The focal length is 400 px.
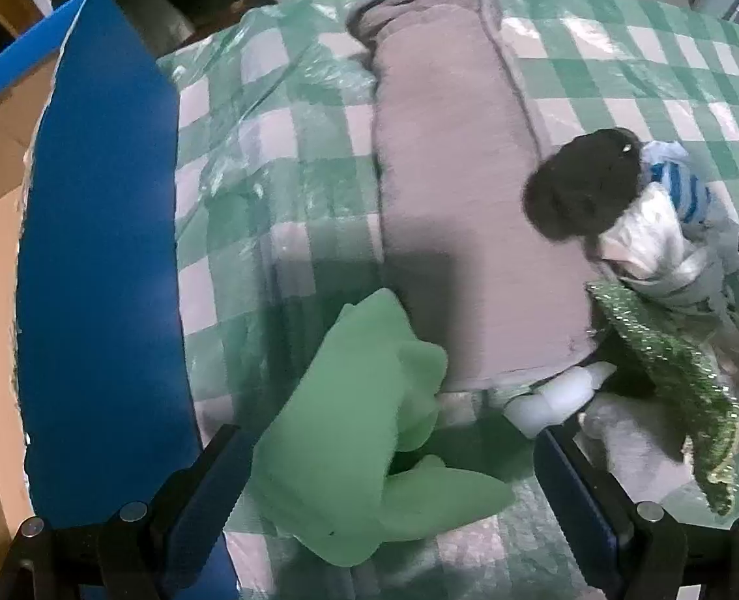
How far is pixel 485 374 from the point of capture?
16.0cm

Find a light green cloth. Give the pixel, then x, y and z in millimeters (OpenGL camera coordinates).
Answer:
[354, 439], at (-4, -38, -106)

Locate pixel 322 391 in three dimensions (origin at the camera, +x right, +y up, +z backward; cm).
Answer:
(-1.4, -2.7, -11.7)

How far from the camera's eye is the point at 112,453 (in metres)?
0.114

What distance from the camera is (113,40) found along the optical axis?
142 millimetres

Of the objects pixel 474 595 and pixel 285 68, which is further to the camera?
pixel 285 68

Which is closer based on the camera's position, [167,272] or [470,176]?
[470,176]

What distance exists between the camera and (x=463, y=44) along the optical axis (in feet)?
0.493

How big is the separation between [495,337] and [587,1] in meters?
0.275

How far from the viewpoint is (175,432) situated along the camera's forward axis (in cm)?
15.8

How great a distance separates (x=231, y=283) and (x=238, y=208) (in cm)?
3.7

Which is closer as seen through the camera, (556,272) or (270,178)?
(556,272)

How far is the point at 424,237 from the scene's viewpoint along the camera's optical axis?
154 millimetres

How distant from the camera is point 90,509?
0.092 meters

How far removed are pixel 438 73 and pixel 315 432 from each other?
0.146 m

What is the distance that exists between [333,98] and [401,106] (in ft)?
0.212

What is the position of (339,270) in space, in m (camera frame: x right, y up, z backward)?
(-0.014, 0.013, -0.178)

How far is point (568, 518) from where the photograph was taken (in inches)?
2.97
